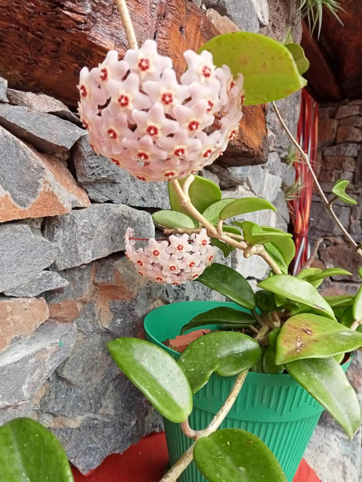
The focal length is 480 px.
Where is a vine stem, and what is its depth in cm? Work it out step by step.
Position in the image: (212, 229)
Endpoints: (170, 181), (281, 273)
Span in the image = sqrt((281 - 170)^2 + (273 - 181)^2) = 144 px
Actual span: about 9.1 cm
Distance = focal length * actual span / span in the image = 480 * 9.1 / 144 = 30.3 cm
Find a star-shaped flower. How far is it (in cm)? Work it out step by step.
Position in the image: (147, 61)
Endpoints: (126, 53), (171, 68)
Span in the image = sqrt((171 - 126)^2 + (68 - 53)^2) = 47 px
Actual span: about 2.0 cm
Distance = focal length * actual span / span in the image = 480 * 2.0 / 47 = 20.4 cm
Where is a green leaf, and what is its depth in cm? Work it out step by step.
Position in the image: (257, 65)
Endpoints: (212, 38), (298, 89)
Span in the image = sqrt((298 - 212)^2 + (89 - 38)^2) = 100 px
Actual span: about 4.5 cm
Distance = focal length * actual span / span in the image = 480 * 4.5 / 100 = 21.6 cm
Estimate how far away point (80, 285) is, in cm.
33.8
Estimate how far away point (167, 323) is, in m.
0.397
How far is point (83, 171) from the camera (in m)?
0.334
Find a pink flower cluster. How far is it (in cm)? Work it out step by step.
Position in the image: (158, 112)
Endpoints: (79, 106), (241, 116)
Span in the image = sqrt((241 - 79)^2 + (116 - 106)^2) = 162 px
Actual span: about 7.1 cm
Distance = focal length * actual span / span in the image = 480 * 7.1 / 162 = 21.0 cm
